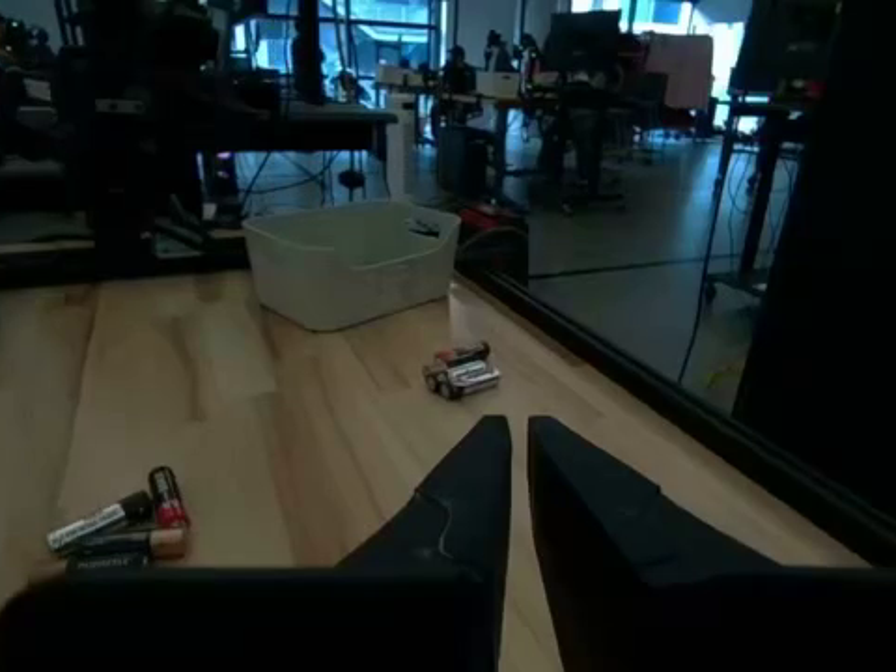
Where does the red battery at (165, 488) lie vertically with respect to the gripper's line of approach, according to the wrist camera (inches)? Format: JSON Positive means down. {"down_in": 5.3}
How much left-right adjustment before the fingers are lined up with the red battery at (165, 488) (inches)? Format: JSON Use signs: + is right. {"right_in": -6.7}
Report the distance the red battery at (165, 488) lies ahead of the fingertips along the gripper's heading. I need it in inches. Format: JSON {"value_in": 7.1}
